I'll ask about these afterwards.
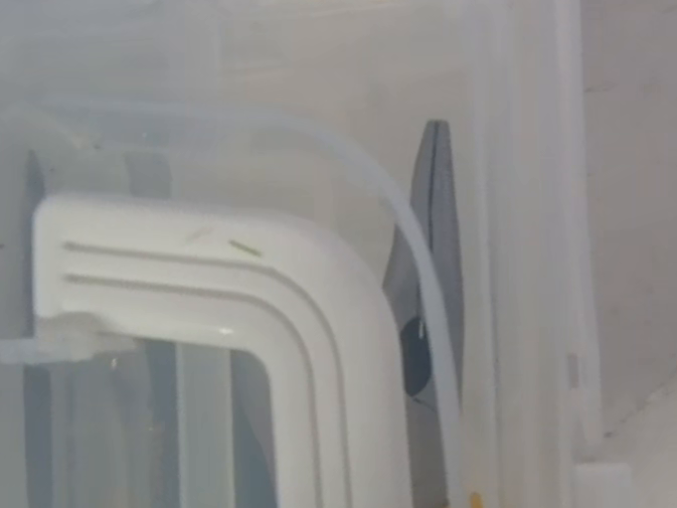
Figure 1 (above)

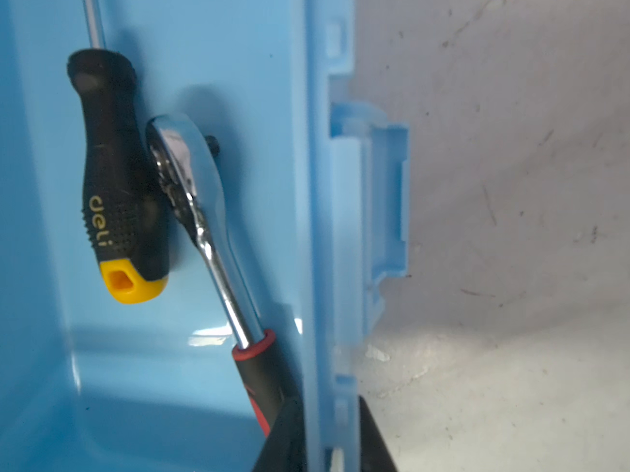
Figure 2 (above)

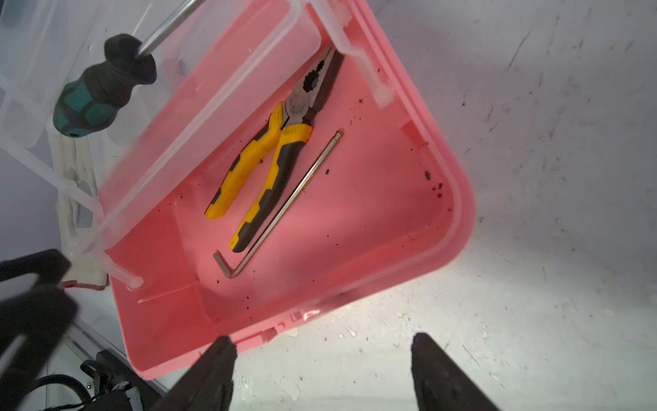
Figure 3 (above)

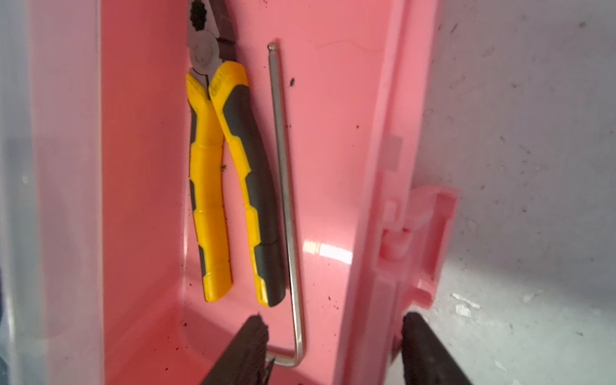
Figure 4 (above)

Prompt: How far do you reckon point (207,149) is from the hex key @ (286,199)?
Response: 5.2 centimetres.

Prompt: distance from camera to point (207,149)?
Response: 16.4 centimetres.

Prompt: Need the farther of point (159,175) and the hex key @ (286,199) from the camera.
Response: Point (159,175).

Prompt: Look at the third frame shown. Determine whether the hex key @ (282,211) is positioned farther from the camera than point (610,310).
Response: Yes.

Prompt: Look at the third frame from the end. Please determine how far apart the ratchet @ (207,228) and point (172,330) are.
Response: 5.4 centimetres.

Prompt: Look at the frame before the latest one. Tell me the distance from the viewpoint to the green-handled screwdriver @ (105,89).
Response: 18.0 centimetres.

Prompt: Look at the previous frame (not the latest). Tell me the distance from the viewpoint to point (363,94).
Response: 18.3 centimetres.

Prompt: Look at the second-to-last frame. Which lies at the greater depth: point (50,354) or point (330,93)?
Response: Point (330,93).

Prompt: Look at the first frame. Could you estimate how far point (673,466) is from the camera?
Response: 18.6 centimetres.

